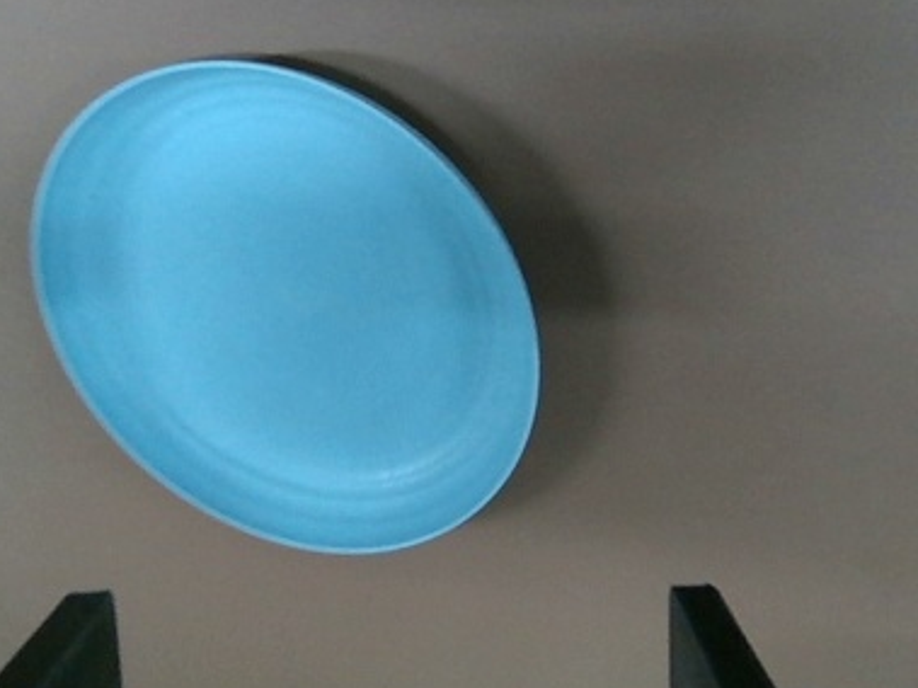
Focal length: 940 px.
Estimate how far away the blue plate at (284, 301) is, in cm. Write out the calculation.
True span ≈ 20.3 cm
Edges: (77, 119), (495, 490)
Apparent span = √((495 - 77)² + (490 - 119)²) = 559 px
Depth = focal length · true span / apparent span = 940 · 20.3 / 559 = 34.1 cm
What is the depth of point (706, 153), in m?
0.29
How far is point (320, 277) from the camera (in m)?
0.35
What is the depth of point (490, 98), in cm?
30.3
